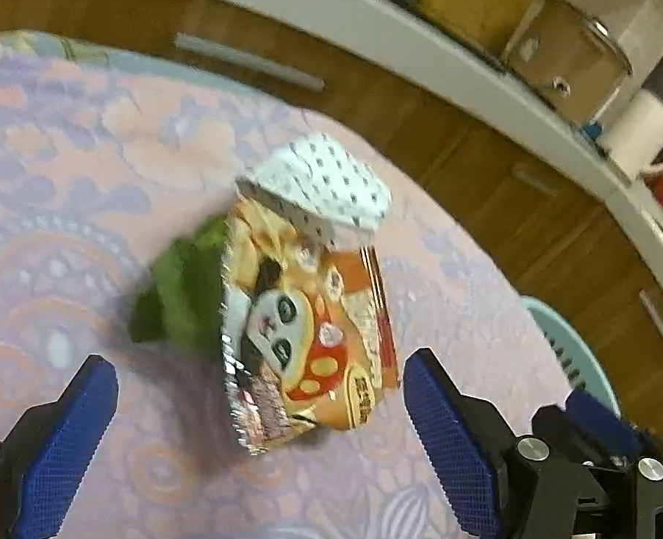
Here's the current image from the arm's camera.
farther one between the spot at (x=507, y=95) and the spot at (x=189, y=201): the spot at (x=507, y=95)
farther one between the spot at (x=606, y=278) and the spot at (x=234, y=403): the spot at (x=606, y=278)
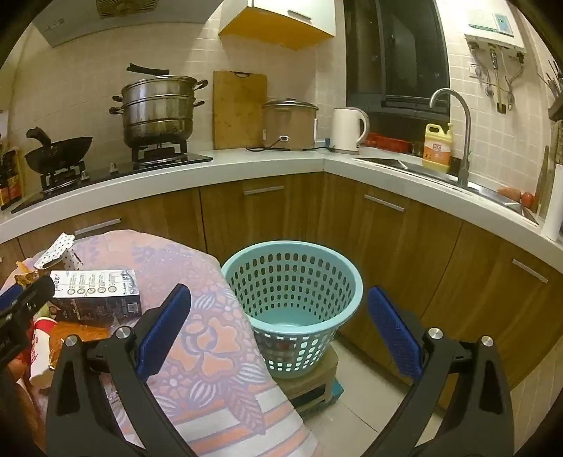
farther one between the spot at (x=360, y=133) and the spot at (x=398, y=284): the spot at (x=360, y=133)
farther one between the spot at (x=318, y=78) and the spot at (x=123, y=95): the spot at (x=318, y=78)
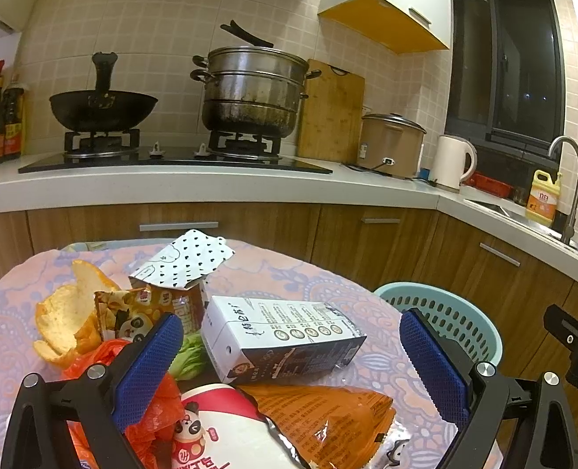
farther one between the spot at (x=86, y=339) and the spot at (x=456, y=97): the spot at (x=456, y=97)
farther one between the spot at (x=430, y=63) and the spot at (x=274, y=355): the spot at (x=430, y=63)
